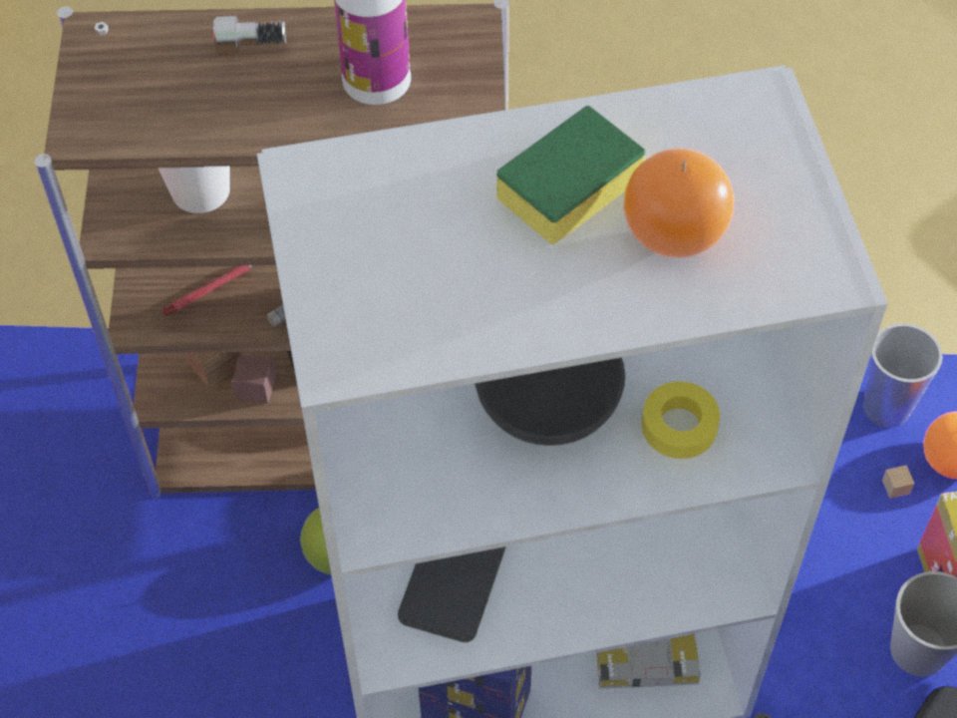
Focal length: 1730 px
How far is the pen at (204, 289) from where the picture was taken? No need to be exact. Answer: 1.7 metres.
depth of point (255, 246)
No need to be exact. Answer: 1.5 metres.
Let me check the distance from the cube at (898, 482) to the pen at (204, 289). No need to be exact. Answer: 0.8 metres.
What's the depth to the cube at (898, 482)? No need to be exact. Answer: 1.9 metres.
